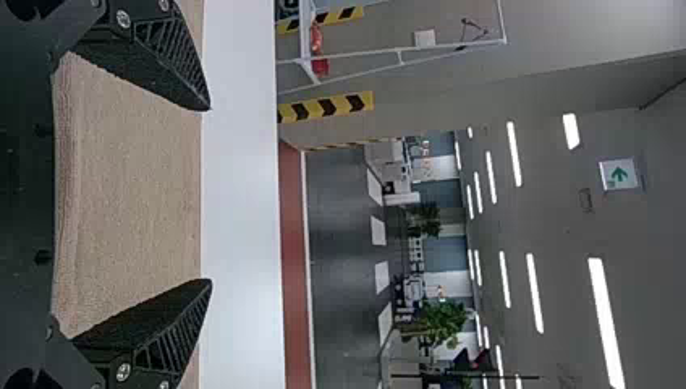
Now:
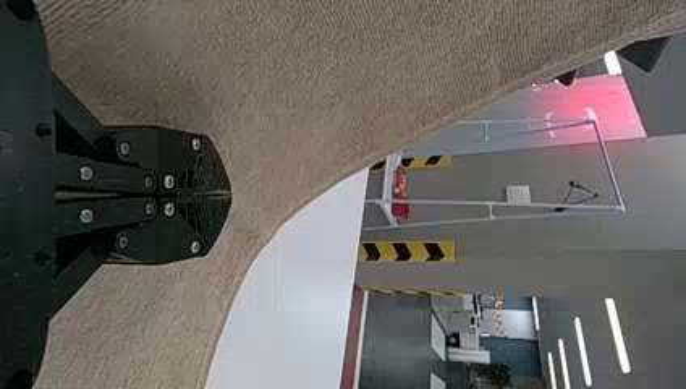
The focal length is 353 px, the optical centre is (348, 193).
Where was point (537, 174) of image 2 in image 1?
[442, 15]
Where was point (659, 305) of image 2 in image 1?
[544, 127]
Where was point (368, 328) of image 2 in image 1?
[309, 183]
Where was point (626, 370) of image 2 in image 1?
[519, 183]
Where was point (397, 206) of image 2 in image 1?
[316, 63]
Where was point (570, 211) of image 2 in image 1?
[468, 48]
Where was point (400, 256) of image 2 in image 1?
[326, 111]
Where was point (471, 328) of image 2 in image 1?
[403, 175]
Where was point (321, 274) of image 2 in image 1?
[251, 91]
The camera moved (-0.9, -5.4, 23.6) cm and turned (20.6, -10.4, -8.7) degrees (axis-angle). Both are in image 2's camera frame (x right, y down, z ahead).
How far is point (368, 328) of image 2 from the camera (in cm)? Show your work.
In image 1: (309, 183)
Lens distortion: small
With the camera's turn undone = (309, 183) rotated by (-20.6, 10.4, 8.7) degrees = (365, 313)
Shift in y = 313 − 328 = -15 px
Pixels from centre = 313 − 193 = 120 px
Depth = (focal length × move down − pixels from centre × move ahead) / shift = (353 × (-5.4) − 120 × 23.6) / (-15) = (-1906.2 − 2832) / (-15) = -4738.2 / (-15) = 315.9 cm
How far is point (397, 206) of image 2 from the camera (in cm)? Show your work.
In image 1: (316, 63)
Lens distortion: small
With the camera's turn undone = (316, 63) rotated by (-20.6, 10.4, 8.7) degrees = (390, 197)
Shift in y = 197 − 206 = -9 px, too small to triangulate
Depth ≈ 201.5 cm
